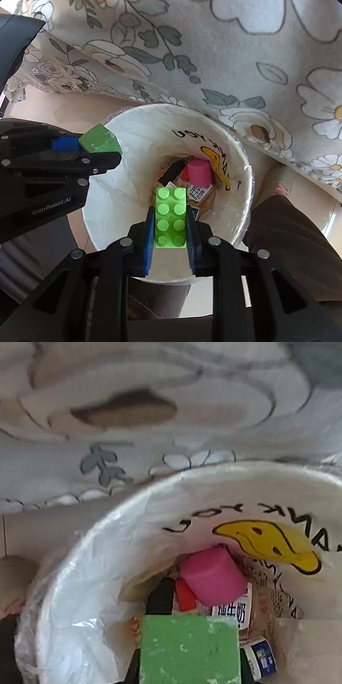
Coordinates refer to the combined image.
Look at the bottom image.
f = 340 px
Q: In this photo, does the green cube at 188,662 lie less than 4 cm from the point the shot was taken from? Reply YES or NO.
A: NO
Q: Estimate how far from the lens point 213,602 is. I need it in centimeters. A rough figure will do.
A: 39 cm
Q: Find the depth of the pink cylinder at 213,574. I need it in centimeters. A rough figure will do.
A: 38 cm
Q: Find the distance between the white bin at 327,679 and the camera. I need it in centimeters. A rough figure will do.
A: 24 cm
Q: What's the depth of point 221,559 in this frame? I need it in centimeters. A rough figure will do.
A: 38 cm
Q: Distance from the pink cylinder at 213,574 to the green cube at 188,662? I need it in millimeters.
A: 297 mm
